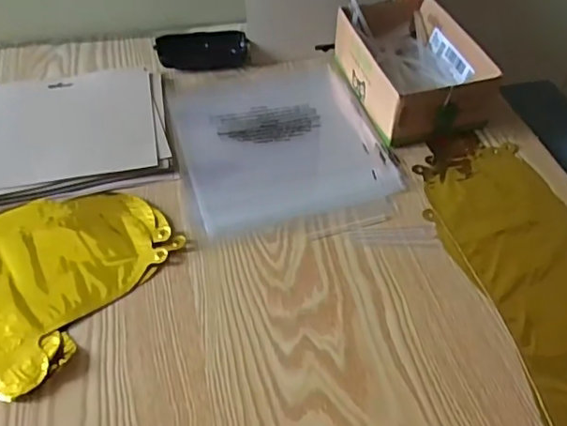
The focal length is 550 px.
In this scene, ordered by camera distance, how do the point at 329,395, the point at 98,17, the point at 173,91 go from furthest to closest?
the point at 98,17, the point at 173,91, the point at 329,395

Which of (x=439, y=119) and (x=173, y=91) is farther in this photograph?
(x=173, y=91)

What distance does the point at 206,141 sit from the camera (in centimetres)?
60.1

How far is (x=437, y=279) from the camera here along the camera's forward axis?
18.91 inches

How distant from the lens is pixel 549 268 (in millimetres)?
480

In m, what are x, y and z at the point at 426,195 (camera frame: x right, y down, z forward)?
(0.146, -0.018, 0.547)

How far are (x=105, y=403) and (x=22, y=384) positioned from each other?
0.063 metres

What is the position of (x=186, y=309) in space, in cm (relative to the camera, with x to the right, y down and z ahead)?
(-8.1, 8.1, 46.6)

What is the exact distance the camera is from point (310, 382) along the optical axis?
0.418 meters

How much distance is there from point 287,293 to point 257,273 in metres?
0.034

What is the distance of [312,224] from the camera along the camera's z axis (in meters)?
0.526

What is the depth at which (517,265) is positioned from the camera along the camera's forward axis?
0.487 metres

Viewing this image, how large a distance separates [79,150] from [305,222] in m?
0.260

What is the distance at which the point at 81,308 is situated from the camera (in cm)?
46.7

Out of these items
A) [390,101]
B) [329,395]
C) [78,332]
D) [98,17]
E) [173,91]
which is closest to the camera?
[329,395]

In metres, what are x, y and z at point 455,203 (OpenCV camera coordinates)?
(0.171, -0.010, 0.536)

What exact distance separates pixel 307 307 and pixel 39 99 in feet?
1.318

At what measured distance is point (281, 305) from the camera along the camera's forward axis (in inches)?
18.33

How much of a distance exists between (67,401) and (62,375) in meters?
0.021

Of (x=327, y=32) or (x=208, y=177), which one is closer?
(x=208, y=177)

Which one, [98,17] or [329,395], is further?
[98,17]

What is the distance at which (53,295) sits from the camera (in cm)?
47.1

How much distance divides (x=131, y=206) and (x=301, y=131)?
0.202m
